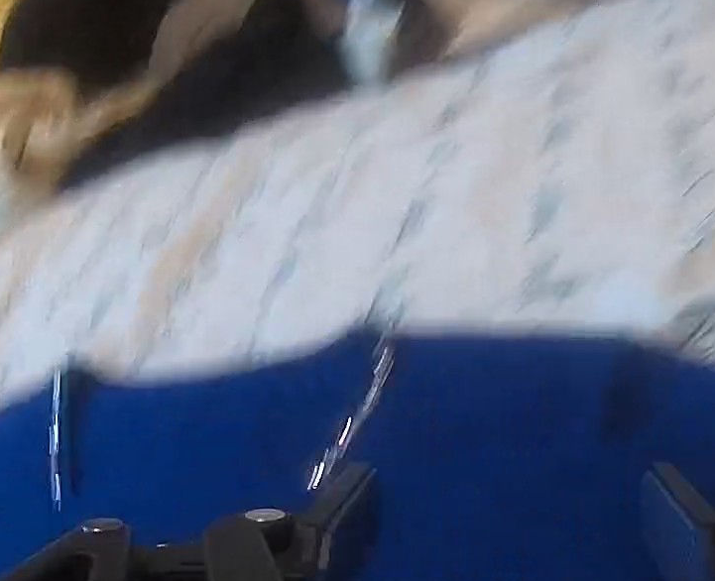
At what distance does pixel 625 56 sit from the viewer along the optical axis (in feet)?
1.366

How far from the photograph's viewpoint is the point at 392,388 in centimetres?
25.6

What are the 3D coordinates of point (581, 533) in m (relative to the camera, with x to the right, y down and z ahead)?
(0.056, 0.063, 0.176)

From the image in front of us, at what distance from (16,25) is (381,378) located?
80.7cm

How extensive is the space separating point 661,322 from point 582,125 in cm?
17.1

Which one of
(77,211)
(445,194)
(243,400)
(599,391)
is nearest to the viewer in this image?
(599,391)

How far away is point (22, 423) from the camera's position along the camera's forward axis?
0.343m

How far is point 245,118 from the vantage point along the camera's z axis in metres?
0.617

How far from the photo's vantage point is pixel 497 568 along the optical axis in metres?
0.178

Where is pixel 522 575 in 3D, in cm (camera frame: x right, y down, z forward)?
(3.9, 7.2, 17.3)

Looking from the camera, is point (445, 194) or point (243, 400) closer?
point (243, 400)

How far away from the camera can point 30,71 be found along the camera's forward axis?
803mm

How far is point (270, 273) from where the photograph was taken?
37.3cm

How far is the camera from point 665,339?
0.222 m

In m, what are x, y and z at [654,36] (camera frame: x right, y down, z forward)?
(0.182, -0.164, 0.423)

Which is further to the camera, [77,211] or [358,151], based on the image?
[77,211]

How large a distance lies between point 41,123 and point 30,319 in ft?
1.120

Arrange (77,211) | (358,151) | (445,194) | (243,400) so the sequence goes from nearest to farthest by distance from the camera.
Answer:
(243,400) < (445,194) < (358,151) < (77,211)

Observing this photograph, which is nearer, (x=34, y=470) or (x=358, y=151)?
(x=34, y=470)

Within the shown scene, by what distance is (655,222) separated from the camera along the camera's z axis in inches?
10.87

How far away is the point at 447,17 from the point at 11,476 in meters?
0.498

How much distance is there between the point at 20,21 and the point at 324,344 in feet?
2.507

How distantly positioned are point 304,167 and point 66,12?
556mm
